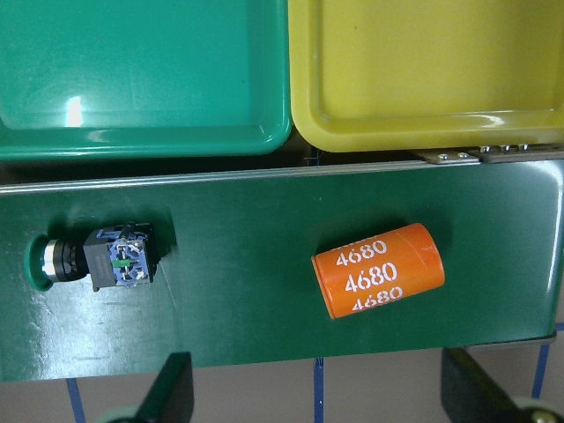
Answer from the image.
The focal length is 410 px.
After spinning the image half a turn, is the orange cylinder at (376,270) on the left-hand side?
Yes
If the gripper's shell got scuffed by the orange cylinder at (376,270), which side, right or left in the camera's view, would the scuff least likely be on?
Left
